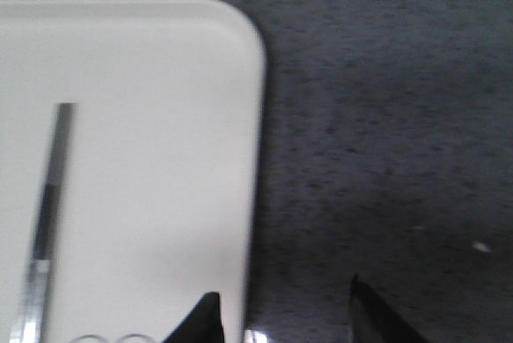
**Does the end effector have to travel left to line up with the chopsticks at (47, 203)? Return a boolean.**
true

